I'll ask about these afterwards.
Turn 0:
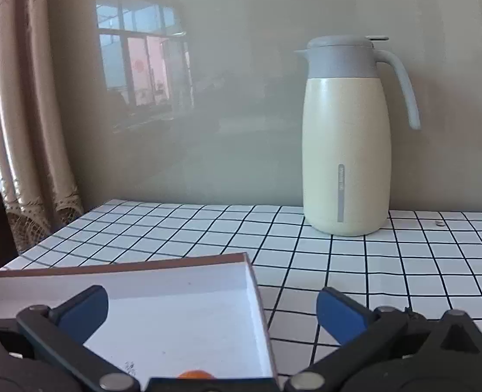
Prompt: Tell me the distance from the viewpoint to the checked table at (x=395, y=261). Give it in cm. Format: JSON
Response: {"estimate_cm": 36.7}

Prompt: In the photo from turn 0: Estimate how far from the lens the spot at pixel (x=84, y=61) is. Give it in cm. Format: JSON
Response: {"estimate_cm": 61.1}

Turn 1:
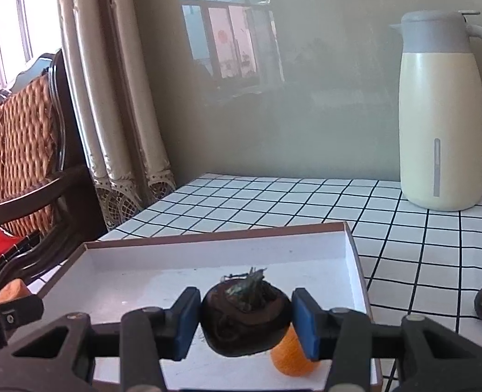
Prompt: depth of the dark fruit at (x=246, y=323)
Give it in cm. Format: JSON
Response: {"estimate_cm": 11.5}

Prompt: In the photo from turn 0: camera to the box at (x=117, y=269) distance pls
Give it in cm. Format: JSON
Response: {"estimate_cm": 32.5}

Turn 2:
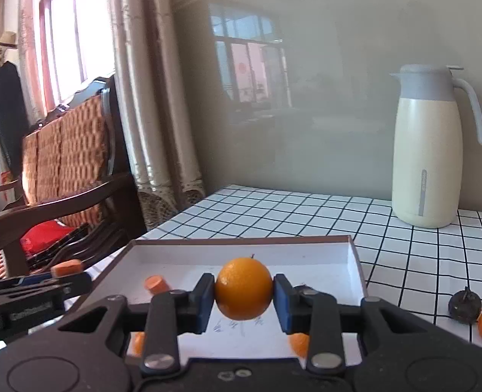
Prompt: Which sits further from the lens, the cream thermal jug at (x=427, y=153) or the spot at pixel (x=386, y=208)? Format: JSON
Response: {"estimate": "spot at pixel (x=386, y=208)"}

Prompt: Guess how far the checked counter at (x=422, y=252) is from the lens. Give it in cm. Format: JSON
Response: {"estimate_cm": 35.6}

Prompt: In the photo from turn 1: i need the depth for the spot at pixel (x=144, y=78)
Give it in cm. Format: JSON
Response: {"estimate_cm": 70.7}

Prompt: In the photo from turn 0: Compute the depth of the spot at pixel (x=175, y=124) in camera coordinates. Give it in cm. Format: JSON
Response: {"estimate_cm": 59.7}

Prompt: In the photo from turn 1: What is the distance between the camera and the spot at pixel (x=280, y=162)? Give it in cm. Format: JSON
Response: {"estimate_cm": 67.2}

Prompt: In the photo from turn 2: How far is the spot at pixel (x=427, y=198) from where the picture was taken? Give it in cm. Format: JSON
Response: {"estimate_cm": 39.1}

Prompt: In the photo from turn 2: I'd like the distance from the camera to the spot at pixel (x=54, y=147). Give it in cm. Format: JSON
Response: {"estimate_cm": 116.7}

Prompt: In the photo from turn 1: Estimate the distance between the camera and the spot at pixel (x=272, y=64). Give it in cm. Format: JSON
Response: {"estimate_cm": 60.5}

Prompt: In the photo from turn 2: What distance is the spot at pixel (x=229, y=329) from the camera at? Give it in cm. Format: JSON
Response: {"estimate_cm": 28.8}

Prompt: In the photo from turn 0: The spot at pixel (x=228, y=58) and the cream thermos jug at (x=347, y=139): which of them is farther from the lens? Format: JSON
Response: {"estimate": "spot at pixel (x=228, y=58)"}

